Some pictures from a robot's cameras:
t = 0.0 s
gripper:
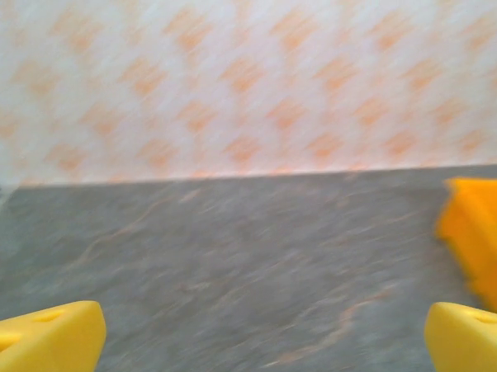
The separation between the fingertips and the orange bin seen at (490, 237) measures 35.6 centimeters.
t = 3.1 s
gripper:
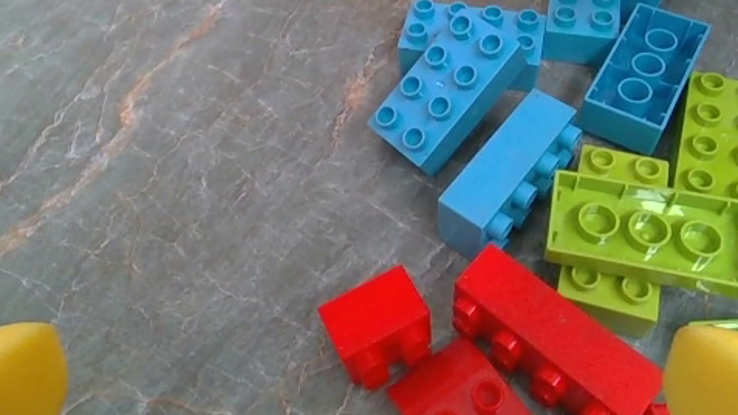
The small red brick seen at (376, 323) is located 10.2 centimeters from the end effector's fingertips.
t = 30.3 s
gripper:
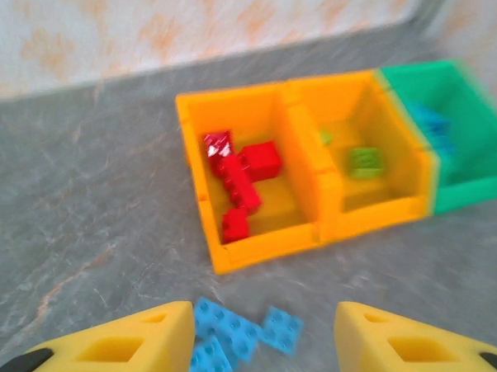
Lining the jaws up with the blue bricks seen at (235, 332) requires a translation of 2.5 centimeters left and 16.2 centimeters down.
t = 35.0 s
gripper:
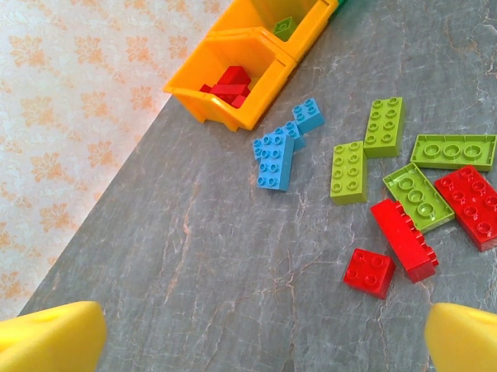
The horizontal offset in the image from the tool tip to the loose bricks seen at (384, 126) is 12.1 centimeters right.
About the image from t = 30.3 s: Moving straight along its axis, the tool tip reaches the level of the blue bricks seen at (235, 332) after 13.7 centimeters.
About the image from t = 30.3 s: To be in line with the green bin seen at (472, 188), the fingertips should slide 23.7 centimeters right.
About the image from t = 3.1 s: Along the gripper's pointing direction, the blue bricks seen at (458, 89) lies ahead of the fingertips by 15.8 centimeters.
